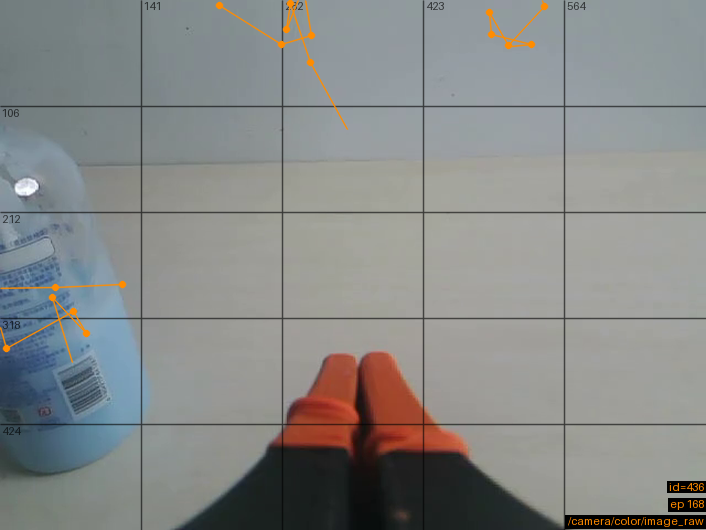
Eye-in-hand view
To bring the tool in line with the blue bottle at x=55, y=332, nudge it left.
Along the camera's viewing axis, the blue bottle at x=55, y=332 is 0.27 m out.
